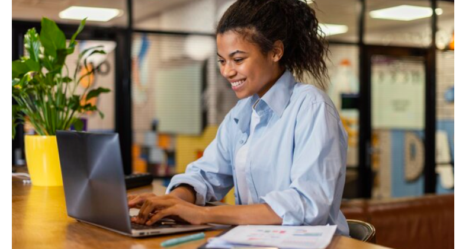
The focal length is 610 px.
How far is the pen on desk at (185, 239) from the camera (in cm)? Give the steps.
Opposite edges: (160, 245), (205, 235)
Real size ≈ 9.8 cm
Apparent size = sqrt((205 - 160)^2 + (245 - 235)^2) = 46 px
Depth = focal length * real size / apparent size = 610 * 9.8 / 46 = 130.0 cm
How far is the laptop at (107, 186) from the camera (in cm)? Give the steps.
Opposite edges: (57, 131), (211, 227)
Real size ≈ 41.9 cm
Apparent size = sqrt((211 - 57)^2 + (227 - 131)^2) = 181 px
Depth = focal length * real size / apparent size = 610 * 41.9 / 181 = 141.2 cm
